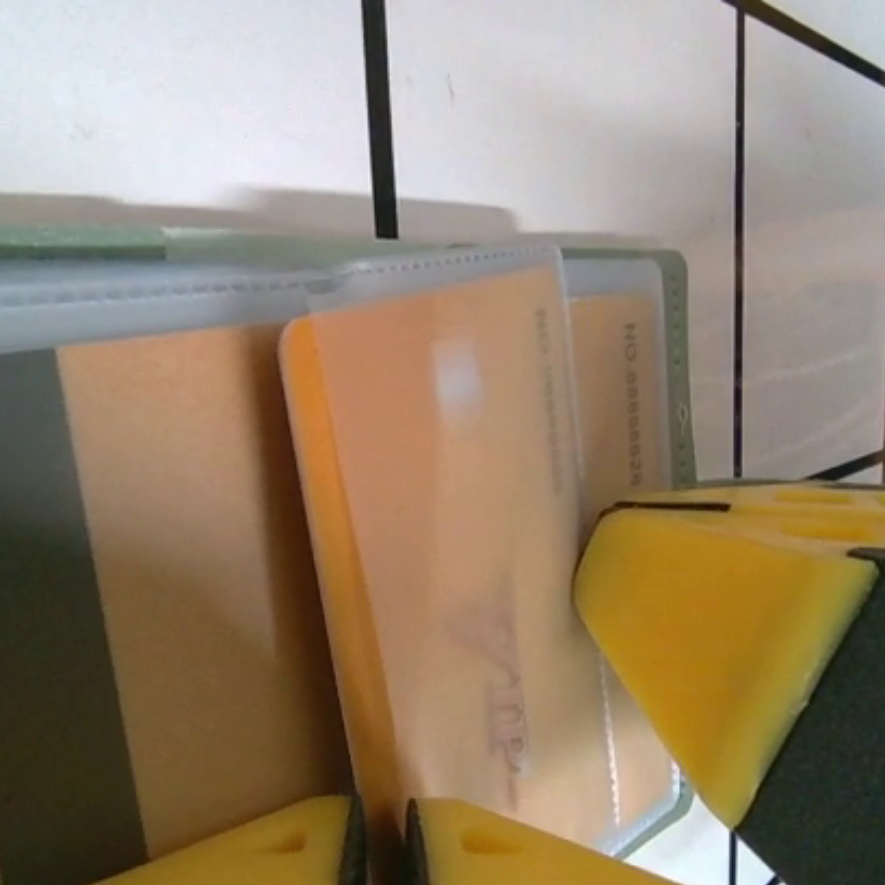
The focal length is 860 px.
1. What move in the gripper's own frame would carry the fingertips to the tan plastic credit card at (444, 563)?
0.7 cm right, 2.4 cm up, 1.9 cm forward.
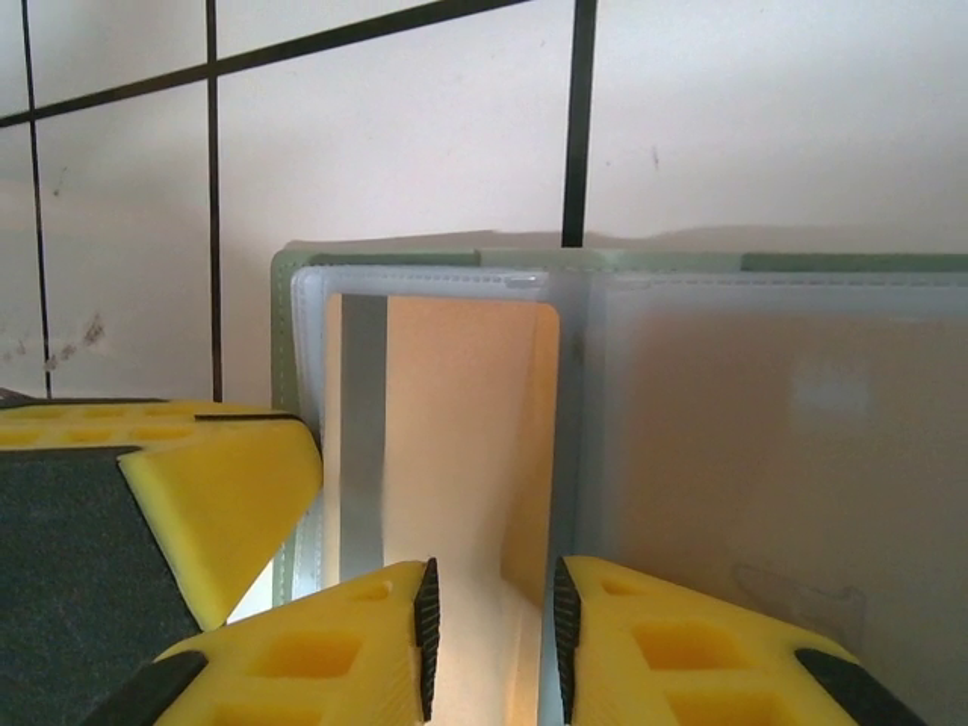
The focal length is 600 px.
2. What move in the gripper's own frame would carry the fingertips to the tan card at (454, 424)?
0.7 cm left, 1.5 cm up, 2.4 cm forward.
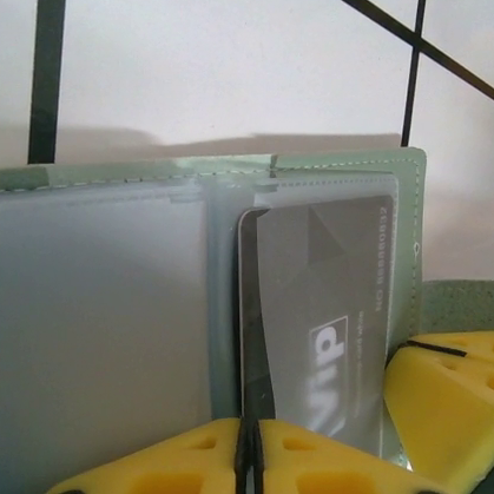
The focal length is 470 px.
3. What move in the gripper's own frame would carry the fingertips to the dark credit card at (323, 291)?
1.6 cm right, 2.2 cm up, 2.2 cm forward.
